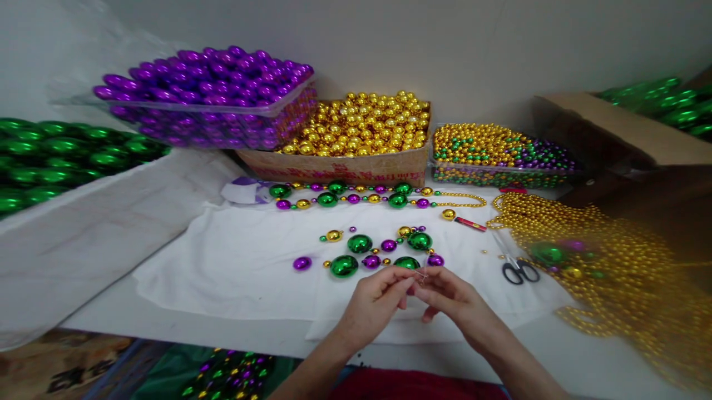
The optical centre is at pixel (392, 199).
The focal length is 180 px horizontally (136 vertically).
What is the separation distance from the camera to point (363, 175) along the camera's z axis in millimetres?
510

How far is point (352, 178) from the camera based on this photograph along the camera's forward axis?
0.542 meters

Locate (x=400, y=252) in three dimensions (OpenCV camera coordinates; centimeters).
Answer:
(1.8, 16.4, 41.9)

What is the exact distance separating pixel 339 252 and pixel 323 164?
0.953 ft

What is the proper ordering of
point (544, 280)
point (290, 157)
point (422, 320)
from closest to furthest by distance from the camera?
point (422, 320), point (544, 280), point (290, 157)

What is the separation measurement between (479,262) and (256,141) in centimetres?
62.4

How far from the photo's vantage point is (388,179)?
528mm

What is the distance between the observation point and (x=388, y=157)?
0.437 m

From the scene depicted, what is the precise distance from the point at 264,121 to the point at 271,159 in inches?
5.49

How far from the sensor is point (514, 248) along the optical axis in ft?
1.354

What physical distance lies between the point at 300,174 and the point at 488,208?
1.883 ft

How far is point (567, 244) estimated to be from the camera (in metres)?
0.369

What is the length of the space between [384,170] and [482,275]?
397mm

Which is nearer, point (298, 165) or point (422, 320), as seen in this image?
point (422, 320)

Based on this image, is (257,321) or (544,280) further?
(544,280)

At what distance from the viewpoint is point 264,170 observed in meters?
0.546

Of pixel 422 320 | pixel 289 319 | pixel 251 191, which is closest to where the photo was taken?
pixel 422 320

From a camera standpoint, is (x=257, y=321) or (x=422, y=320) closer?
(x=422, y=320)

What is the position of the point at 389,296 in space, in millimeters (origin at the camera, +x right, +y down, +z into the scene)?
(-4, 161, 223)

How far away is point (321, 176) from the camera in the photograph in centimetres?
56.0

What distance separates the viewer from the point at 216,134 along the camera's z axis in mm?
387

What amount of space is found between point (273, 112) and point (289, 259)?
410 millimetres

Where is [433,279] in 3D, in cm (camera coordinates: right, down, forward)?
(6.1, 16.2, 27.3)
